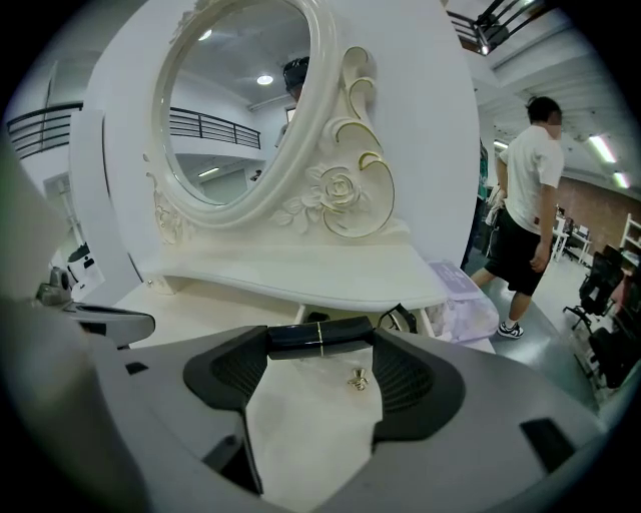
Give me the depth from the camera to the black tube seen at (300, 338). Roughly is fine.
Depth: 9 cm.
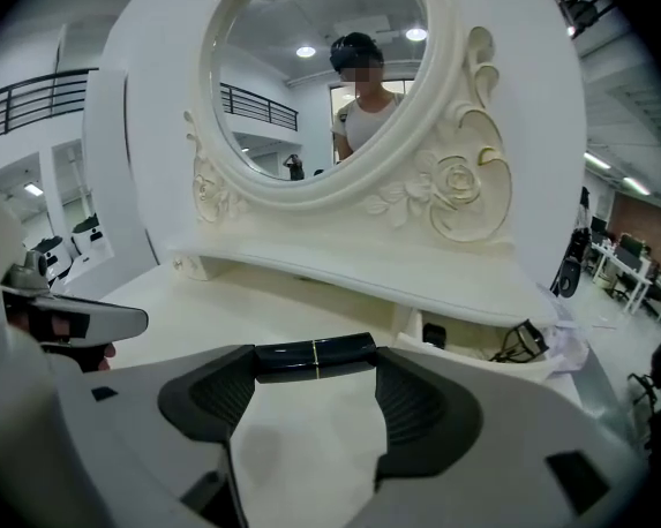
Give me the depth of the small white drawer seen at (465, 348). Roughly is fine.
Depth: 17 cm.
